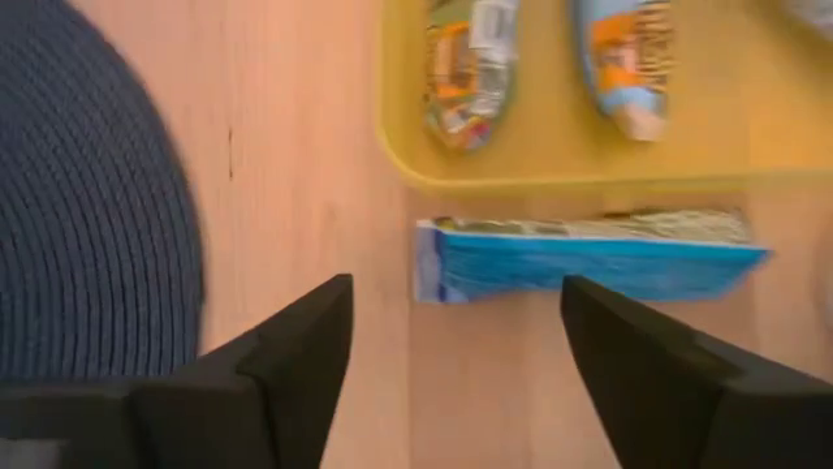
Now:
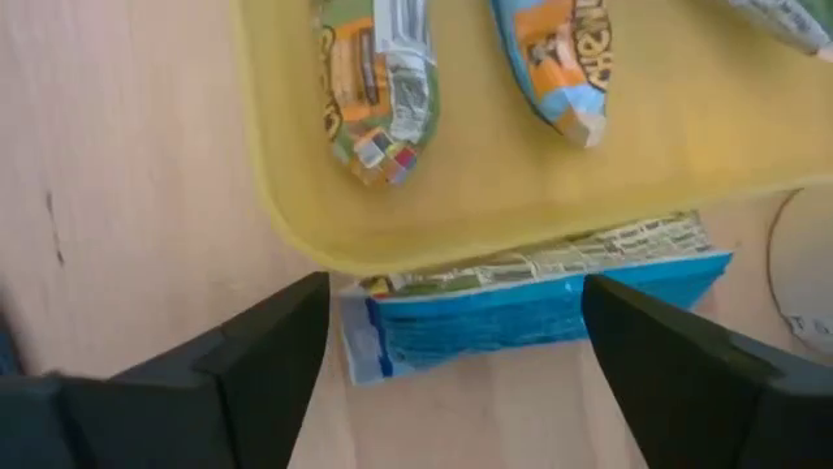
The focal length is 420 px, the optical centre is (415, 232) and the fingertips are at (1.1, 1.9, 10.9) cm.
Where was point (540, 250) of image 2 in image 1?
[581, 220]
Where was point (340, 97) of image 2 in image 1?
[438, 79]
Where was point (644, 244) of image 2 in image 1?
[680, 229]
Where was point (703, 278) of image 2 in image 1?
[731, 265]
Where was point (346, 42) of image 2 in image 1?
[449, 38]
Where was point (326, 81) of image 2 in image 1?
[429, 66]
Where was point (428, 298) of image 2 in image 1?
[482, 235]
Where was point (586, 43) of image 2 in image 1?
[649, 52]
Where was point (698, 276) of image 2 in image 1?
[725, 261]
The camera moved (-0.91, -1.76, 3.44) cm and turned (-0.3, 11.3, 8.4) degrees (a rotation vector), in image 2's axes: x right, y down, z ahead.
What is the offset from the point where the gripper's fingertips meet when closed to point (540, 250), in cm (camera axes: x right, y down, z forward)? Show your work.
In image 1: (581, 220)
Lens distortion: small
Corrected for the turn = (581, 220) rotated by (0.3, -11.3, -8.4) degrees = (488, 202)
Disparity in x = 488 − 540 = -52 px
Pixels from centre = 488 − 415 = 73 px
Depth = (focal length × move right − pixels from centre × move ahead) ÷ disparity = (420 × (-0.91) − 73 × 3.44) ÷ (-52) = (-382.2 − 251.12) ÷ (-52) = -633.32 ÷ (-52) = 12.2 cm
Right of the camera = (x − centre x) × depth ÷ focal length = (540 − 415) × 12.2 ÷ 420 = 3.6 cm
Down from the camera = (y − centre y) × depth ÷ focal length = (250 − 232) × 12.2 ÷ 420 = 0.5 cm
Offset = (right, down, depth) − fingertips = (3.6, 0.5, 12.2) − (1.1, 1.9, 10.9) = (2.5, -1.4, 1.3) cm
Between the fingers? no
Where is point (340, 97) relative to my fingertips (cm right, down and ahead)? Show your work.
In image 1: (438, 79)
Lens distortion: small
Corrected for the turn = (438, 79) rotated by (0.3, -11.3, -8.4) degrees = (332, 79)
Disparity in y = 79 − 97 = -18 px
Pixels from centre = 79 − 232 = -153 px
Depth = (focal length × move down − pixels from centre × move ahead) ÷ disparity = (420 × (-1.76) − (-153) × 3.44) ÷ (-18) = (-739.2 − (-526.32)) ÷ (-18) = -212.88 ÷ (-18) = 11.8 cm
Right of the camera = (x − centre x) × depth ÷ focal length = (340 − 415) × 11.8 ÷ 420 = -2.1 cm
Down from the camera = (y − centre y) × depth ÷ focal length = (97 − 232) × 11.8 ÷ 420 = -3.8 cm
Offset = (right, down, depth) − fingertips = (-2.1, -3.8, 11.8) − (1.1, 1.9, 10.9) = (-3.2, -5.7, 0.9) cm
Between the fingers? no
